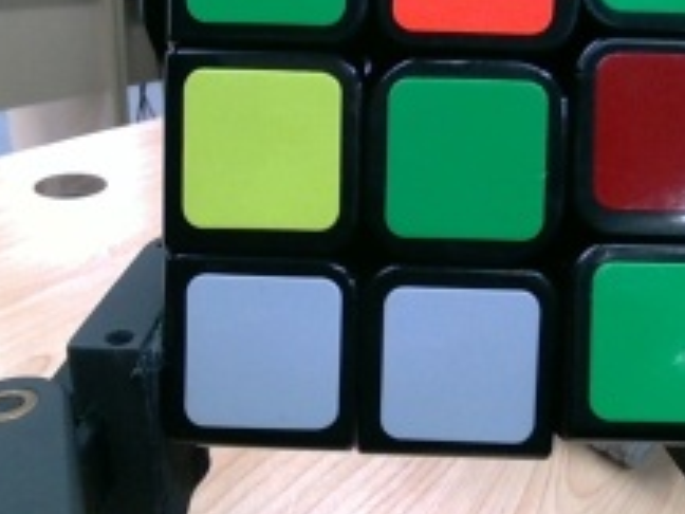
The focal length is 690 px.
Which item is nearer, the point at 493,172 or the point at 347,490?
the point at 493,172

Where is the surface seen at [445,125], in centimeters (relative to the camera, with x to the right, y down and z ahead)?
(1.1, -1.4, 7.4)

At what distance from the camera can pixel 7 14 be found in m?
1.530

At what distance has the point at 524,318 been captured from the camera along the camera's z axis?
0.246 ft

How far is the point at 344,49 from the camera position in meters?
0.074

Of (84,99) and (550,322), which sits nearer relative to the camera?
(550,322)

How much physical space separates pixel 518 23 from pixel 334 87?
20 mm

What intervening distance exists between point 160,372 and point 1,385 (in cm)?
1.7

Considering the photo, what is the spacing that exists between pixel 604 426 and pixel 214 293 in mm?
46

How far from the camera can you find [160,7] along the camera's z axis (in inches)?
60.55

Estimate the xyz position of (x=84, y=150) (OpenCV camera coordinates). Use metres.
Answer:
(-0.205, -0.085, 0.551)

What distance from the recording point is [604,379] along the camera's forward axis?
2.94 inches

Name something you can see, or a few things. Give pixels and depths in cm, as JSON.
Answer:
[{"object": "cube", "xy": [470, 150], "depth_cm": 7.4}]

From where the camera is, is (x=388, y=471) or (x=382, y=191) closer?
(x=382, y=191)

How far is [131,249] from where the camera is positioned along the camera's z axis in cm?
41.1

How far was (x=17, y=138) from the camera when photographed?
1657mm

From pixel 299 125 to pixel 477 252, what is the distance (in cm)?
2.4

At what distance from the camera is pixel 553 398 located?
7.7cm
